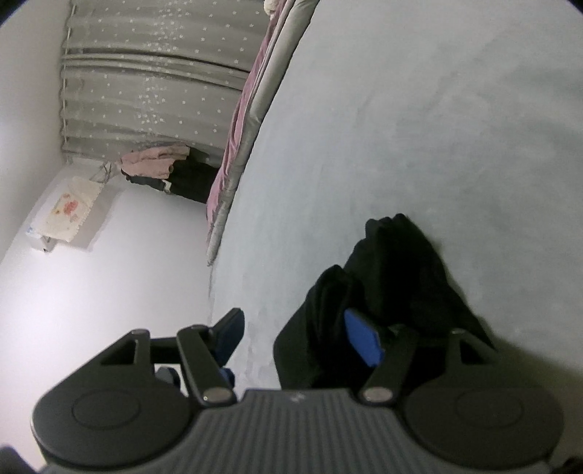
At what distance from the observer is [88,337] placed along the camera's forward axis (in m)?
1.554

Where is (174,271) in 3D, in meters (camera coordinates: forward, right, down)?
(2.208, -1.074, 0.196)

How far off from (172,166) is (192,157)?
0.925 feet

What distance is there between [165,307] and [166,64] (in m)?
2.141

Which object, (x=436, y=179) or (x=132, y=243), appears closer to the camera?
(x=436, y=179)

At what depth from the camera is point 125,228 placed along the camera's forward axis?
7.392 ft

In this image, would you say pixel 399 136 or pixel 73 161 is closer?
pixel 399 136

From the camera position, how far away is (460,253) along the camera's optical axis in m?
0.106

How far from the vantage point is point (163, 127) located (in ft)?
7.572

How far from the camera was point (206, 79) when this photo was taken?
1978 mm

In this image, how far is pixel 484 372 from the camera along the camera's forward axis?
5.4 cm

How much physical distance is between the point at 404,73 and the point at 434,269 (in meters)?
0.152

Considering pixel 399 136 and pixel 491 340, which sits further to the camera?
pixel 399 136

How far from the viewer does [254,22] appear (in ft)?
5.372

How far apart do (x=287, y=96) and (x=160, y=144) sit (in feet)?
8.103

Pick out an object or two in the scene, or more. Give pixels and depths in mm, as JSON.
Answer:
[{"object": "starred curtain", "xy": [153, 73], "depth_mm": 1833}]

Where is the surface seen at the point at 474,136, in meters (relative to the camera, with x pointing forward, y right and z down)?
(0.103, 0.087, -0.055)

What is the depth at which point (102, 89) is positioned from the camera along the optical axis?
1834mm
